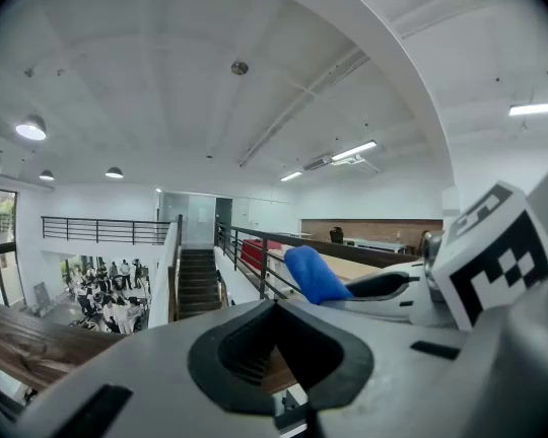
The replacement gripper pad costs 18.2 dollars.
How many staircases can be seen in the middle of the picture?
There is one staircase.
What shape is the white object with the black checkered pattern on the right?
Like a cube
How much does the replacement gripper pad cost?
The replacement gripper pad costs 18.2 dollars.
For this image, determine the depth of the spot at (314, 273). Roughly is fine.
17 cm
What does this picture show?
A wide-angle view from a gripper shows a bright, white-walled indoor space with a staircase, dark railings and a group of people on the left.
